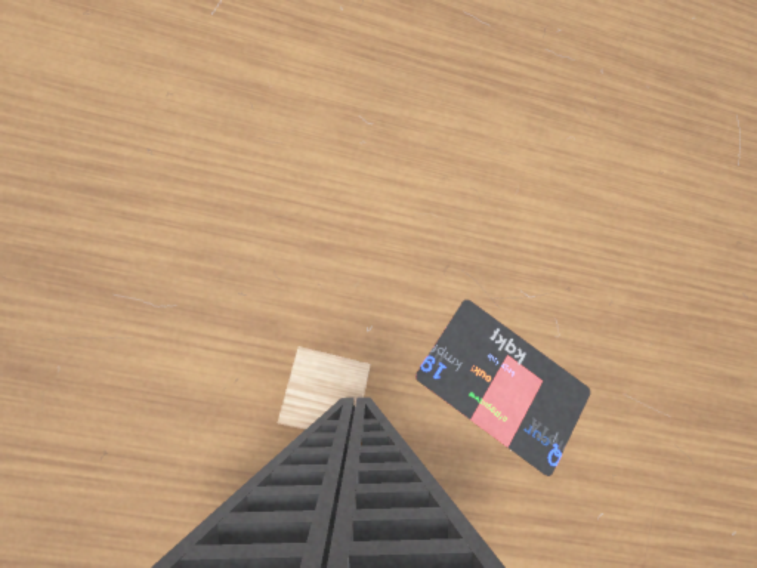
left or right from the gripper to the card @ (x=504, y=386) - Right
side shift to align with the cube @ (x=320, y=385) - Left: 0.017 metres
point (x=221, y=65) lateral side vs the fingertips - Left
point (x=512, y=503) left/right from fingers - Right: 0.074 metres
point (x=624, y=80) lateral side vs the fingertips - Right
